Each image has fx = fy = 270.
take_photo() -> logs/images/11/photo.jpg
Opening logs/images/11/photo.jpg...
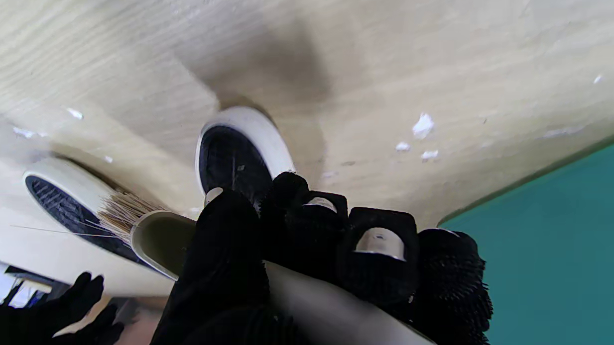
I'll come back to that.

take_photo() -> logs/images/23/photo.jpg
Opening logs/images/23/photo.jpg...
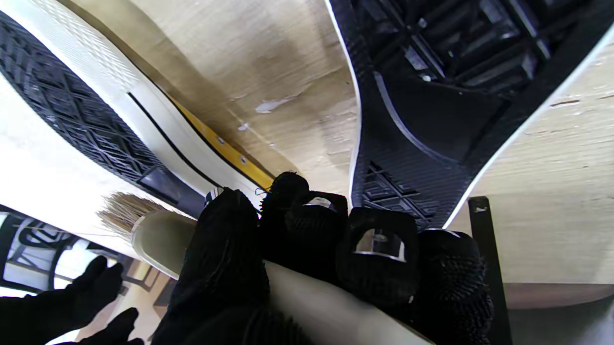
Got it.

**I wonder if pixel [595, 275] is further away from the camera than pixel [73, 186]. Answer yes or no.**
no

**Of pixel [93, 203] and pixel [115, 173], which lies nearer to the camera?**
pixel [115, 173]

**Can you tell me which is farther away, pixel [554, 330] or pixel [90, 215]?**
pixel [90, 215]

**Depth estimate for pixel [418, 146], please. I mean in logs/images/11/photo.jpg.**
8.7 inches

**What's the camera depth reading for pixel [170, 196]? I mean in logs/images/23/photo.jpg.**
8.6 inches

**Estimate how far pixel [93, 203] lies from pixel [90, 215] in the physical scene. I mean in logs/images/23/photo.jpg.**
3.7 inches

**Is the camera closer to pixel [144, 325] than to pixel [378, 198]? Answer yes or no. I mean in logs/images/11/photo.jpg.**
no

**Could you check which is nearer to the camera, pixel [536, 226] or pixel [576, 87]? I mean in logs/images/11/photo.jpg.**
pixel [576, 87]

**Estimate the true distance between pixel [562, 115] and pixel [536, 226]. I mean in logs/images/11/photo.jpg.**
3.4 inches

